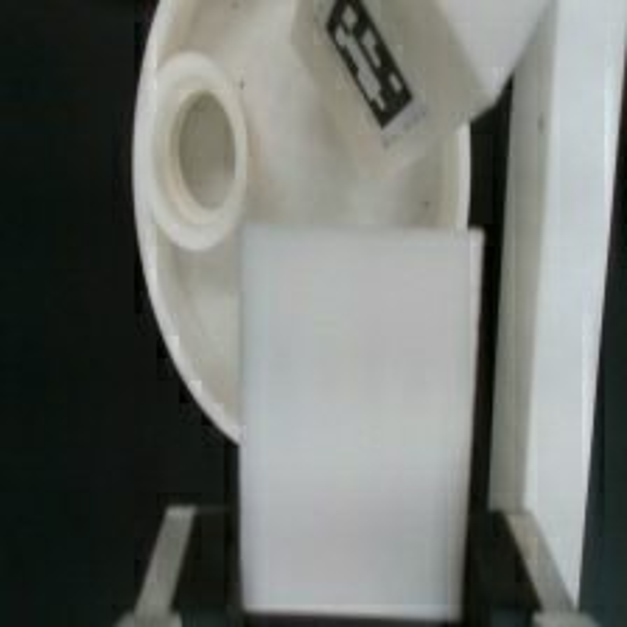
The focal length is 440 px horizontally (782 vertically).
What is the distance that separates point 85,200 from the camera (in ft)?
0.533

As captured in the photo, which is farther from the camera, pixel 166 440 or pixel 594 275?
pixel 166 440

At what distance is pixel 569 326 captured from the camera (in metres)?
0.134

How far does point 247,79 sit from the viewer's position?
150 millimetres

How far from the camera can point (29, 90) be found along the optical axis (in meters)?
0.158

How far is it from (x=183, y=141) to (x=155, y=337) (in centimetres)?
4.4

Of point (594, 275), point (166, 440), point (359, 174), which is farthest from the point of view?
point (166, 440)

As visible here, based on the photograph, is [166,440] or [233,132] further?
[166,440]

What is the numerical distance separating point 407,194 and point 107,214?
0.109 meters

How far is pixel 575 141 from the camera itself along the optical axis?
0.419 feet

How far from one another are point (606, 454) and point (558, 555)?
4.6 cm

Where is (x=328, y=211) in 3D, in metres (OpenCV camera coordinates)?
(0.004, -0.019, 0.154)

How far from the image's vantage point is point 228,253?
15.7cm

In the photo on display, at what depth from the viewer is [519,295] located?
143 millimetres

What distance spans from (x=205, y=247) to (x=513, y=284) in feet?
0.338

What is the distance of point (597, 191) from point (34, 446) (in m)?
0.204

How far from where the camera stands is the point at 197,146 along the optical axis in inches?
6.12

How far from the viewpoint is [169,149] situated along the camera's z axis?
153mm

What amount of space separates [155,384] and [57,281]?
1.64 inches

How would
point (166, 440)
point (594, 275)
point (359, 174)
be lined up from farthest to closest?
1. point (166, 440)
2. point (359, 174)
3. point (594, 275)

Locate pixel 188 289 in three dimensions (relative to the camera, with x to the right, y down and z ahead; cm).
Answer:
(-4.6, -0.4, 15.9)

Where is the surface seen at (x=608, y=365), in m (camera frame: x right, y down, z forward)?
(0.110, 0.012, 0.167)

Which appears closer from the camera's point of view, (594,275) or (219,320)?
(594,275)
